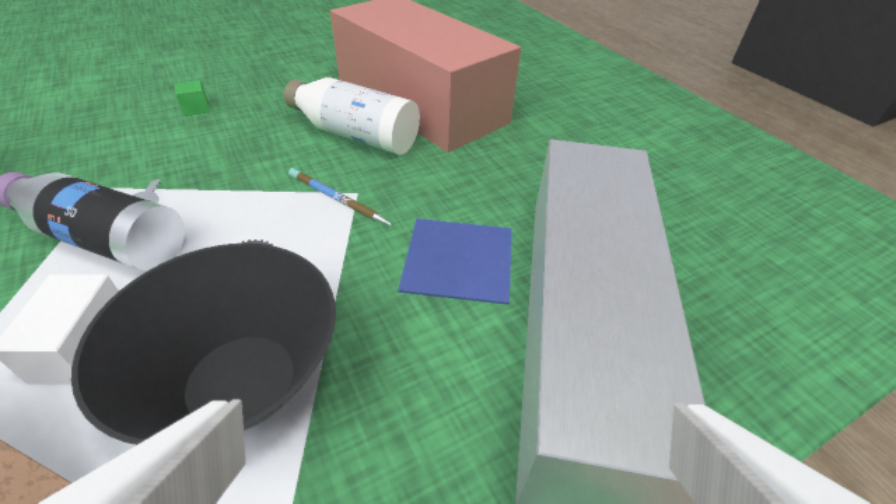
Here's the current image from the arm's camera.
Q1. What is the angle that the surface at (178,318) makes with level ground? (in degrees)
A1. 60

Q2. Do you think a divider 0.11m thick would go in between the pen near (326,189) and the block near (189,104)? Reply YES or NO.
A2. YES

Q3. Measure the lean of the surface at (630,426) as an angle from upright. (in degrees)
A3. 90

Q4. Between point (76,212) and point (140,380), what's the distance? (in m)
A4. 0.15

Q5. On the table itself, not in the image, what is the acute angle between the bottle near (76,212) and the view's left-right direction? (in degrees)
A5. 21

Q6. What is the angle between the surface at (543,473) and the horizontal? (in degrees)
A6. 90

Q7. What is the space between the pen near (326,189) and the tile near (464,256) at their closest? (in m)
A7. 0.02

